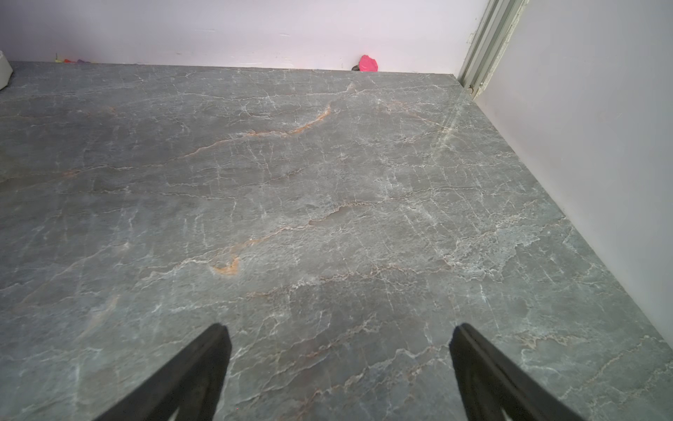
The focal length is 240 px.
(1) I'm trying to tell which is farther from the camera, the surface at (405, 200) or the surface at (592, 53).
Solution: the surface at (592, 53)
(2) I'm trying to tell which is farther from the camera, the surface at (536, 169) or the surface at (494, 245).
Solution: the surface at (536, 169)
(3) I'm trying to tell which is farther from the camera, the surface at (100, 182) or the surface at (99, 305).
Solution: the surface at (100, 182)
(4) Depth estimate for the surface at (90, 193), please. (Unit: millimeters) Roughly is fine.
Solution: 202 mm
